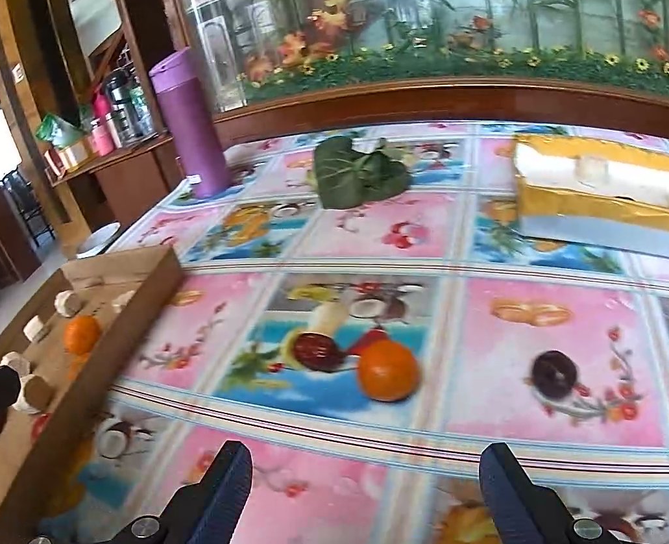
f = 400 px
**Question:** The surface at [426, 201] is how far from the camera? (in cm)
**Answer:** 39

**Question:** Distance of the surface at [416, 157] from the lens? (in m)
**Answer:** 0.49

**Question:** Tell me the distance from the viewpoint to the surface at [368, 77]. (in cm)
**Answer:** 124

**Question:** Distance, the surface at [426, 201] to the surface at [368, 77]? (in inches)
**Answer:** 41

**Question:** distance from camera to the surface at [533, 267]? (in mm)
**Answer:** 272

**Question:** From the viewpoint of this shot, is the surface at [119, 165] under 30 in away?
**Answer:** no

